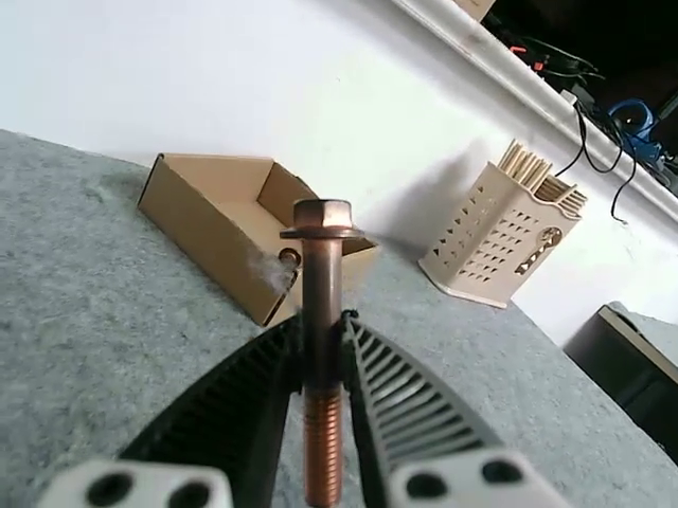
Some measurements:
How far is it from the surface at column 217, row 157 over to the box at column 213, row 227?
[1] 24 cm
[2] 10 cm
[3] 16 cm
[2]
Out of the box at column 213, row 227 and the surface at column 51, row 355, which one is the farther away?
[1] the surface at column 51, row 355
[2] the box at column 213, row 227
[2]
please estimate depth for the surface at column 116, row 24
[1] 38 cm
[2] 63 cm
[1]
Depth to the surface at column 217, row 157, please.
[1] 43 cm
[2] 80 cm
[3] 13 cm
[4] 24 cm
[1]
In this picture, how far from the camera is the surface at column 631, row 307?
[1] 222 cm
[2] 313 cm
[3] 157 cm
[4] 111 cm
[4]
